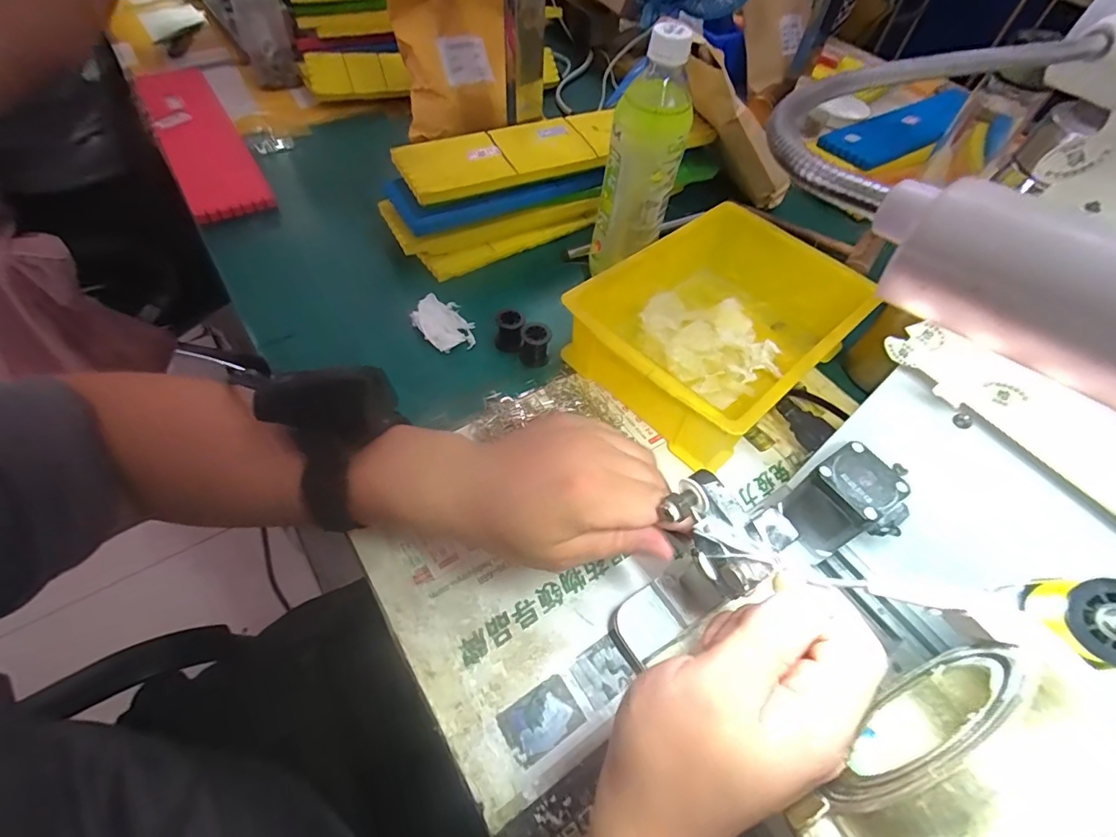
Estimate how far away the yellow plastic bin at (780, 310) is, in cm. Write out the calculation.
Opposite edges: (621, 403), (793, 235)
Physical size ≈ 21.5 cm
Size in pixels = √((793 - 621)² + (403 - 235)²) = 240 px
Focal length ≈ 510 px
Distance from the camera = focal length · physical size / size in pixels = 510 · 21.5 / 240 = 45.7 cm
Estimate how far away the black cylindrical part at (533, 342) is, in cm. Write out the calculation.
Opposite edges: (535, 322), (535, 367)
Physical size ≈ 4.1 cm
Size in pixels = 367 - 322 = 45 px
Distance from the camera = focal length · physical size / size in pixels = 510 · 4.1 / 45 = 46.5 cm
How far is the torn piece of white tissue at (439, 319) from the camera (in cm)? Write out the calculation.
Opposite edges: (424, 296), (469, 348)
Physical size ≈ 6.4 cm
Size in pixels = √((469 - 424)² + (348 - 296)²) = 69 px
Distance from the camera = focal length · physical size / size in pixels = 510 · 6.4 / 69 = 47.3 cm
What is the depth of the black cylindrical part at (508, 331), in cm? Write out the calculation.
Opposite edges: (509, 309), (510, 353)
Physical size ≈ 4.0 cm
Size in pixels = √((510 - 509)² + (353 - 309)²) = 44 px
Distance from the camera = focal length · physical size / size in pixels = 510 · 4.0 / 44 = 46.4 cm
